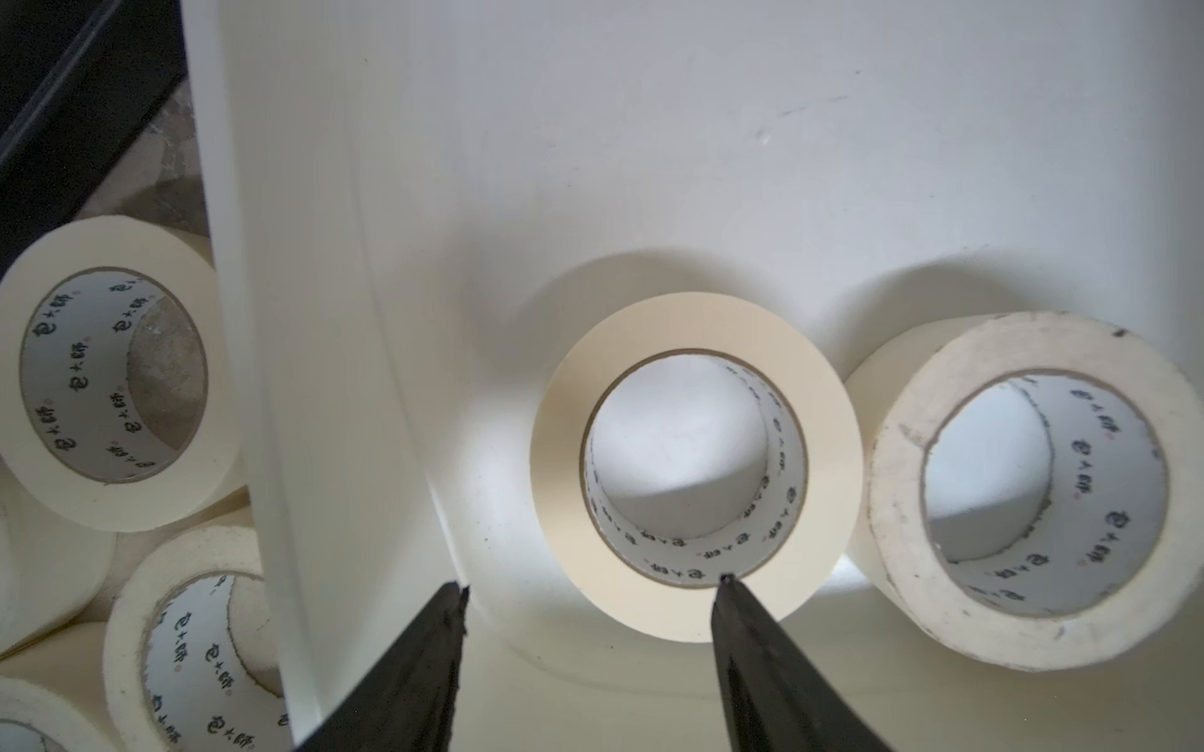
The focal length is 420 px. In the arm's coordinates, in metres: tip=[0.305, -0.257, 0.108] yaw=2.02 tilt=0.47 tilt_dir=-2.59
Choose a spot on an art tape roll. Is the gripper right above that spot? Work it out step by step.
Art tape roll: at (646, 575)
Spot straight below the gripper: (607, 512)
Gap right in the image ~ 0.014 m
Gap up in the image ~ -0.019 m
Image right, in the arm's axes = (cos(yaw), sin(yaw)) = (cos(2.02), sin(2.02)) = (-0.434, 0.901)
Image up, in the arm's axes = (-sin(yaw), cos(yaw)) = (-0.901, -0.434)
Move = gap right * image right + gap up * image up = 0.014 * (-0.434, 0.901) + (-0.019) * (-0.901, -0.434) = (0.011, 0.021) m
Goal = tip + move = (0.305, -0.257) + (0.011, 0.021) = (0.316, -0.236) m
Length of the move = sqrt(0.011**2 + 0.021**2) = 0.024 m
Lined up (within 0.02 m)? 0.024 >= 0.02, so no
